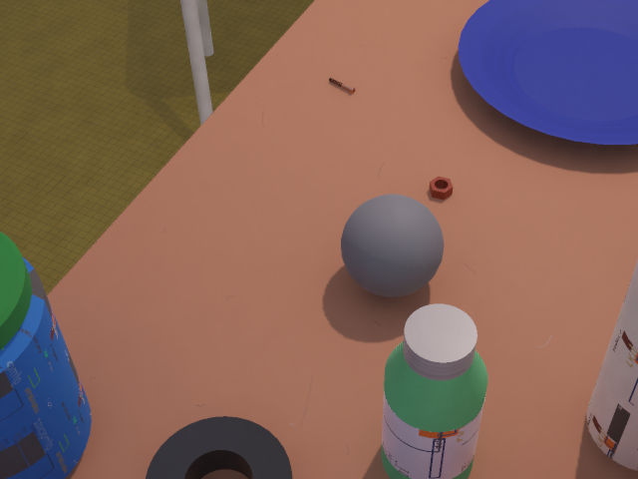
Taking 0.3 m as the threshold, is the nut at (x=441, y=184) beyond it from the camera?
yep
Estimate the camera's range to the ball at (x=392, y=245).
0.487 m, roughly.
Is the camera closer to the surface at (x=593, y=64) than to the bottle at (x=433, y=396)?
nope
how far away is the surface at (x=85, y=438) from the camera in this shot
It's about 0.461 m away.
